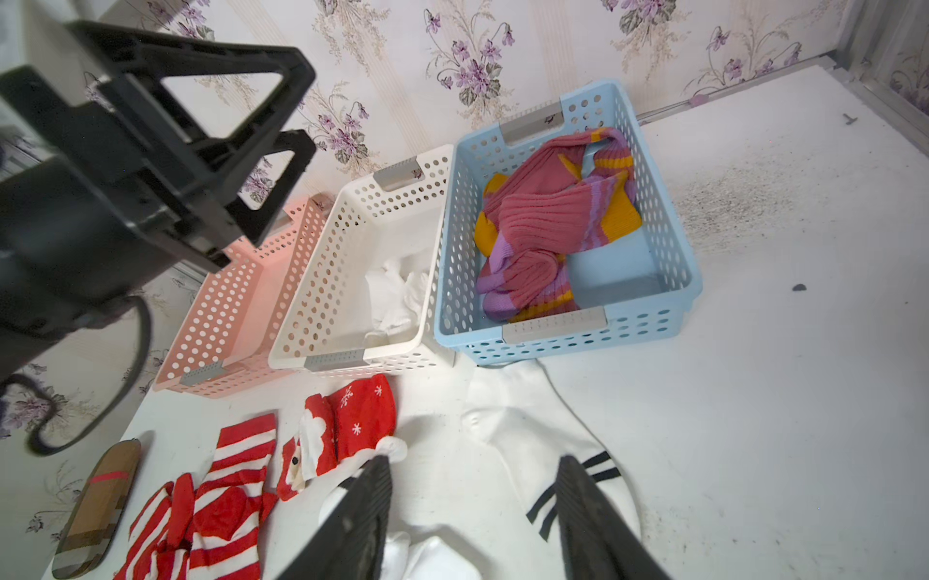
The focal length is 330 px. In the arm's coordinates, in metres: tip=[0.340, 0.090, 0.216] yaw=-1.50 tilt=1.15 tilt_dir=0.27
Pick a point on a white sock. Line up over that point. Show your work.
White sock: pixel (517, 415)
Going straight down, the gripper lands at: (582, 522)
Error right in the picture: about -0.041 m
Error up in the picture: about 0.077 m
Picture right, in the arm's axes = (cos(yaw), sin(yaw)) = (cos(-1.50), sin(-1.50)) = (0.071, -0.997)
Picture up, in the arm's axes = (-sin(yaw), cos(yaw)) = (0.997, 0.071)
Move = error right * picture right + error up * picture up = -0.041 * (0.071, -0.997) + 0.077 * (0.997, 0.071) = (0.074, 0.046) m
Goal = tip + move = (0.340, 0.090) + (0.074, 0.046) = (0.414, 0.136) m
Distance to move = sqrt(0.074^2 + 0.046^2) = 0.087 m
Lined up before the move (within 0.02 m)? 0.087 >= 0.02, so no
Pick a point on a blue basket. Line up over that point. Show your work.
Blue basket: pixel (636, 282)
Going straight down, the gripper lands at: (582, 522)
Error right in the picture: about 0.091 m
Error up in the picture: about 0.184 m
Picture right, in the arm's axes = (cos(yaw), sin(yaw)) = (cos(-1.50), sin(-1.50)) = (0.071, -0.997)
Picture up, in the arm's axes = (-sin(yaw), cos(yaw)) = (0.997, 0.071)
Move = error right * picture right + error up * picture up = 0.091 * (0.071, -0.997) + 0.184 * (0.997, 0.071) = (0.190, -0.078) m
Goal = tip + move = (0.340, 0.090) + (0.190, -0.078) = (0.530, 0.012) m
Distance to move = sqrt(0.190^2 + (-0.078)^2) = 0.205 m
Lined up before the move (within 0.02 m)? 0.205 >= 0.02, so no
